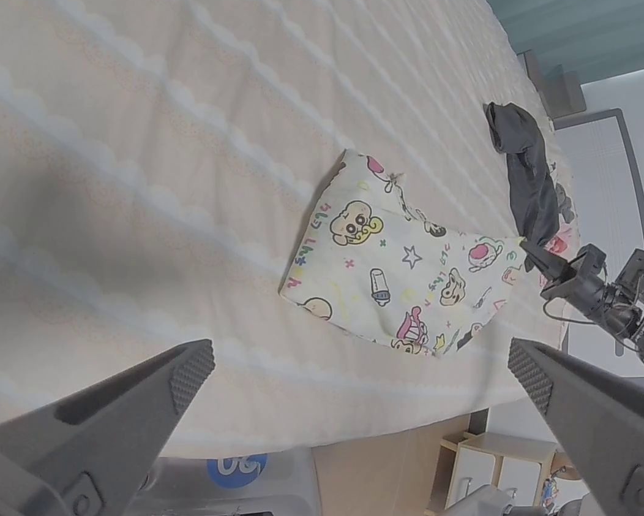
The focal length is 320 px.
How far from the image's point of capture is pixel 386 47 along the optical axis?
398 mm

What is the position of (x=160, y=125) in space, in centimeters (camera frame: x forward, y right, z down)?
(20.6, -12.0, -9.1)

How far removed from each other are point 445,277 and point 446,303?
3.3 cm

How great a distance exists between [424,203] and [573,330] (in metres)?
1.335

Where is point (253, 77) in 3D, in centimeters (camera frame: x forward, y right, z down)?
(25.5, -6.6, -16.0)

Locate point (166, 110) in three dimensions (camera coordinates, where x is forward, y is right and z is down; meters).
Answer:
(0.207, -0.119, -0.104)

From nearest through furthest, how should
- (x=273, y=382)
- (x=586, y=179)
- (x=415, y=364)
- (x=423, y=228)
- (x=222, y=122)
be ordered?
(x=222, y=122)
(x=273, y=382)
(x=423, y=228)
(x=415, y=364)
(x=586, y=179)

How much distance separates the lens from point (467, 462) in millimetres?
1157

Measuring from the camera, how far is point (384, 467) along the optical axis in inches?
42.13

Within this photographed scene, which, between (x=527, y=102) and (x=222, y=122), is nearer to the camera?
(x=222, y=122)

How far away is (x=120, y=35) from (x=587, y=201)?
186.9 centimetres

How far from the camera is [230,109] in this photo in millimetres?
242

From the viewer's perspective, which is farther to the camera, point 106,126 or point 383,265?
point 383,265

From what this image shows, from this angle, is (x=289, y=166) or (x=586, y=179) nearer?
(x=289, y=166)

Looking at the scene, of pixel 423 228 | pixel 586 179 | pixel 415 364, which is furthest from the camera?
pixel 586 179

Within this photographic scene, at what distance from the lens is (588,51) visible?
120.4 cm

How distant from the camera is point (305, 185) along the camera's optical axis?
0.297m

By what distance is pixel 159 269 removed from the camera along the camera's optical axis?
0.690 feet

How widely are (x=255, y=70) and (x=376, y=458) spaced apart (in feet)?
3.953

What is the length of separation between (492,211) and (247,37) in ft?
2.035

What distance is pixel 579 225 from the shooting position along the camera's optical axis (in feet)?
4.207

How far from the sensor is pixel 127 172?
19.2cm

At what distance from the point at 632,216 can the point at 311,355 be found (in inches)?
66.70
